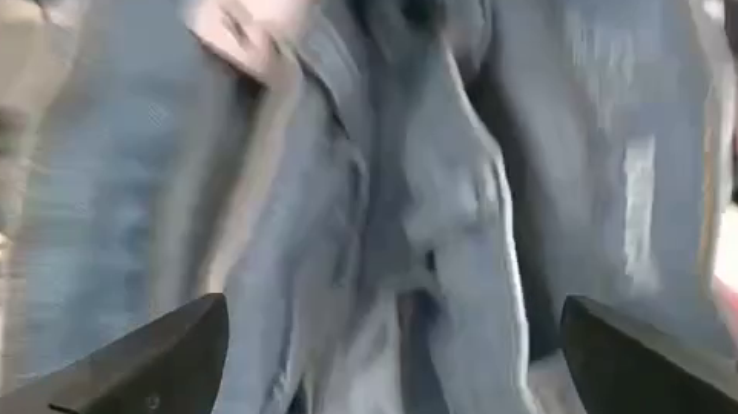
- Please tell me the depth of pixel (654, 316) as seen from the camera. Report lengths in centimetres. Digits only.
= 10.9
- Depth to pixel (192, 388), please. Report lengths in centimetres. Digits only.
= 8.3
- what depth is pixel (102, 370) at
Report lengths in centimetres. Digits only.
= 6.7
